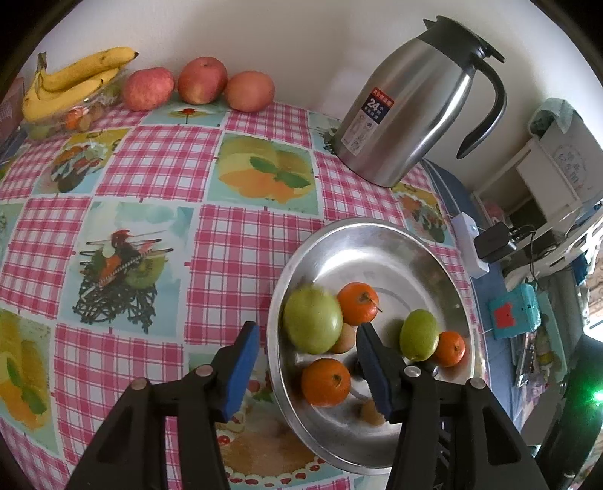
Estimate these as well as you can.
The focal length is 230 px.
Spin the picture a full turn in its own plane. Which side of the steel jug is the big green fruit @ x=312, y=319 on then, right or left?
Left.
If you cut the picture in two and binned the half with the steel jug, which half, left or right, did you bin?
Right.
